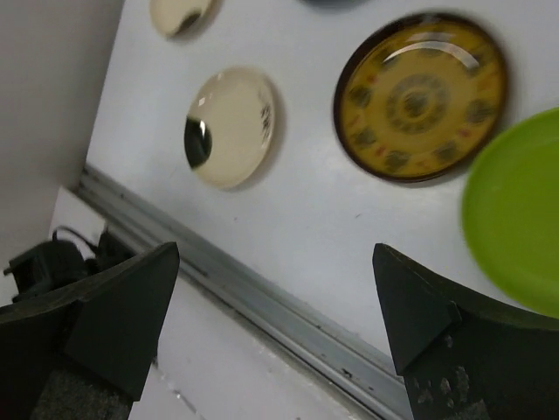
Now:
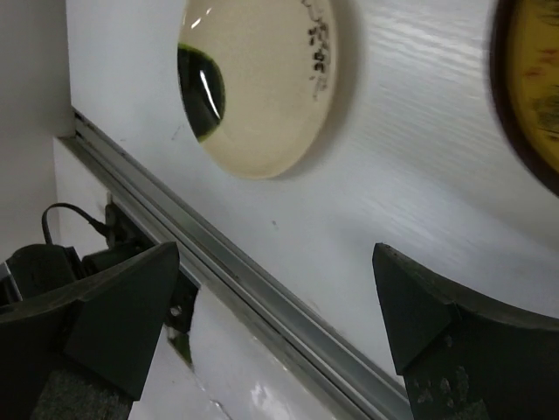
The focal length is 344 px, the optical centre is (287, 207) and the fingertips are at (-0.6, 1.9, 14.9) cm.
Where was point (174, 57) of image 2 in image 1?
[183, 123]
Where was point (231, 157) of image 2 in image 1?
[213, 179]
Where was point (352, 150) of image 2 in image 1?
[280, 170]
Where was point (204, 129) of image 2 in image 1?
[198, 162]
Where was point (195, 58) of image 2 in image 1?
[197, 123]
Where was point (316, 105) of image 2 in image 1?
[262, 146]
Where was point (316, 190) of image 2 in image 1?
[261, 193]
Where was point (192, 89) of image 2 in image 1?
[192, 140]
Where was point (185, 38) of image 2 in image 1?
[193, 112]
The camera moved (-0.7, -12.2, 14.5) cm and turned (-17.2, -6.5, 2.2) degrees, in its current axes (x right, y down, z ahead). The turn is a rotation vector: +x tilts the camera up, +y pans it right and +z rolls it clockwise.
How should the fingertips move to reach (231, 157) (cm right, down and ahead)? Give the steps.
Match in image 1: (213, 179)
Lens distortion: small
With the camera's turn undone = (213, 179) rotated by (17.2, 6.5, -2.2) degrees = (246, 73)
Shift in y = 73 - 157 = -84 px
Pixels from centre = 73 - 207 = -134 px
Depth = (focal length · move down - pixels from centre · move ahead) / shift = (344 · (-12.2) - (-134) · 14.5) / (-84) = (-4196.8 - (-1943)) / (-84) = -2253.8 / (-84) = 26.8 cm
Right of the camera = (x - centre x) · depth / focal length = (231 - 287) · 26.8 / 344 = -4.4 cm
Down from the camera = (y - centre y) · depth / focal length = (157 - 207) · 26.8 / 344 = -3.9 cm
From the fingertips = (right, down, depth) - fingertips = (-4.4, -3.9, 26.8) - (-0.6, 1.9, 14.9) = (-3.8, -5.8, 11.9) cm
Between the fingers? no
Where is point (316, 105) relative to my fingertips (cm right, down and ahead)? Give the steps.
Match in image 1: (262, 146)
Lens distortion: small
With the camera's turn undone = (262, 146) rotated by (17.2, 6.5, -2.2) degrees = (296, 30)
Shift in y = 30 - 105 = -75 px
Pixels from centre = 30 - 207 = -177 px
Depth = (focal length · move down - pixels from centre · move ahead) / shift = (344 · (-12.2) - (-177) · 14.5) / (-75) = (-4196.8 - (-2566.5)) / (-75) = -1630.3 / (-75) = 21.7 cm
Right of the camera = (x - centre x) · depth / focal length = (316 - 287) · 21.7 / 344 = 1.8 cm
Down from the camera = (y - centre y) · depth / focal length = (105 - 207) · 21.7 / 344 = -6.4 cm
From the fingertips = (right, down, depth) - fingertips = (1.8, -6.4, 21.7) - (-0.6, 1.9, 14.9) = (2.4, -8.3, 6.8) cm
Between the fingers? no
